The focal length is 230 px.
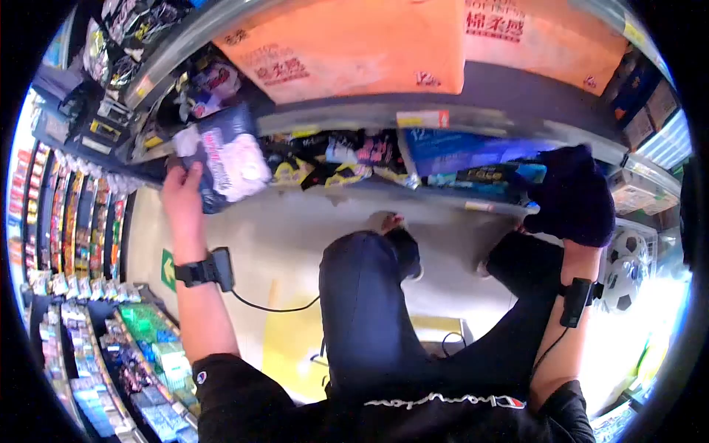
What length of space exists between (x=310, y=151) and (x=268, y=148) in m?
0.14

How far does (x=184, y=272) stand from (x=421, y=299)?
84.8 cm

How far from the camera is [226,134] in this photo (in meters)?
0.30

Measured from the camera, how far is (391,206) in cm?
86.2

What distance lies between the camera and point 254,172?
0.34 metres

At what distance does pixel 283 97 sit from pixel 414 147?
30.5 cm

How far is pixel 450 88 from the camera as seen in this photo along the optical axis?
12.94 inches

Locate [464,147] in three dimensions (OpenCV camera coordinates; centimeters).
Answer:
(21.7, -12.6, 39.0)

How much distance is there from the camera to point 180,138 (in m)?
0.27

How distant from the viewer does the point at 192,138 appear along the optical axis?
11.03 inches

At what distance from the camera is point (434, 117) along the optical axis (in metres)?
0.35

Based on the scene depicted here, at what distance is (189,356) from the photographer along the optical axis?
0.23m

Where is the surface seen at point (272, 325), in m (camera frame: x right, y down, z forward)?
(-0.389, 0.547, 0.938)

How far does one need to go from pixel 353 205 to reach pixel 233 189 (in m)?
0.64

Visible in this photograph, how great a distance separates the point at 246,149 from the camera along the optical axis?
1.071 feet

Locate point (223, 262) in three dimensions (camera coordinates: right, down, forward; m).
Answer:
(-0.195, 0.076, 0.295)
